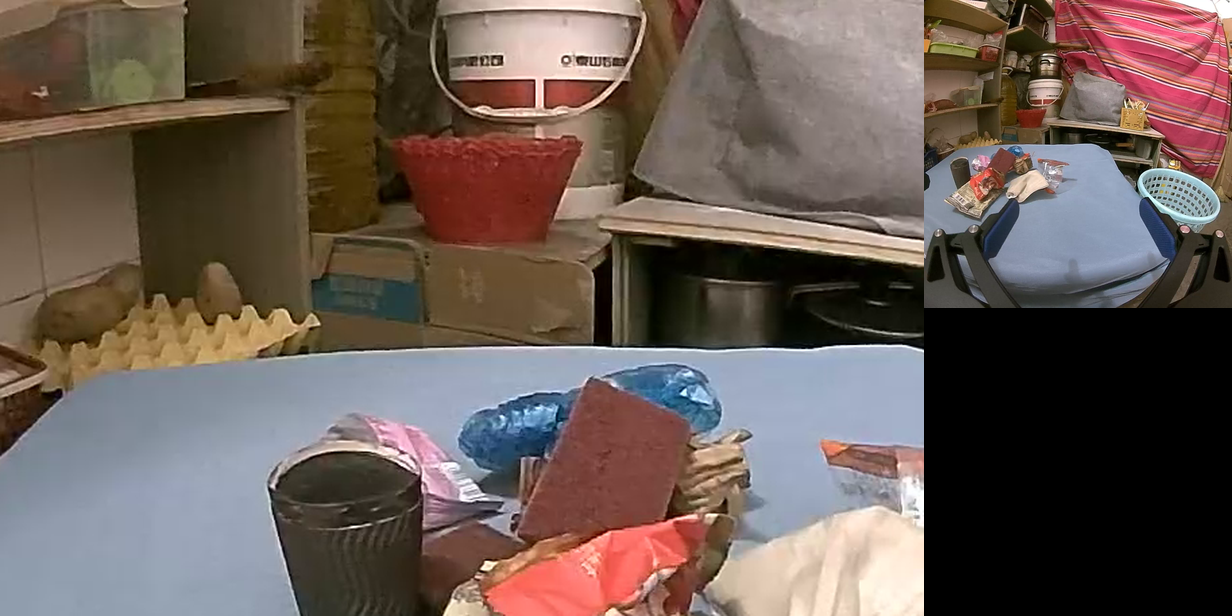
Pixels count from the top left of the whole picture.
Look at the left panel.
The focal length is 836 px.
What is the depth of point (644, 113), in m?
1.20
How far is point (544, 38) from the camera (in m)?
1.07
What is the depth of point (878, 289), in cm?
102.8
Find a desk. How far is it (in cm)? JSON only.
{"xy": [181, 538], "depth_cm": 40.8}
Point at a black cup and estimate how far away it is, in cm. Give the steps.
Location: (353, 572)
Endpoints: (284, 566), (421, 559)
Apparent size = sqrt((421 - 284)^2 + (566 - 559)^2) = 137 px
Physical size: about 5.1 cm
Distance = focal length * physical size / apparent size = 836 * 5.1 / 137 = 31.1 cm
